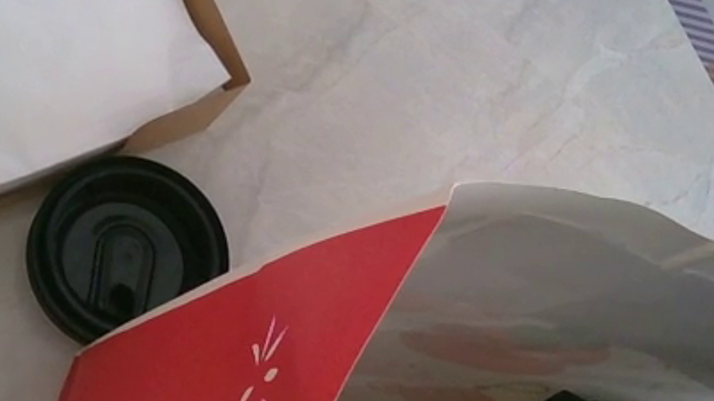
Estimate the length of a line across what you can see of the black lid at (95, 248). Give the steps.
True size ~ 8.6 cm
Edge pixels: (31, 282), (200, 194)
Apparent size = sqrt((200 - 31)**2 + (282 - 194)**2) = 191 px
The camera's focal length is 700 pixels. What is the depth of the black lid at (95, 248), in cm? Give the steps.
Distance = focal length * true size / apparent size = 700 * 8.6 / 191 = 31.5 cm
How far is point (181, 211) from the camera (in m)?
0.33
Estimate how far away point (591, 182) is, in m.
0.51
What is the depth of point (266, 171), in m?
0.39
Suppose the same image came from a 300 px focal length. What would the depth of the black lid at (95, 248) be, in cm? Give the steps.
Distance = focal length * true size / apparent size = 300 * 8.6 / 191 = 13.5 cm
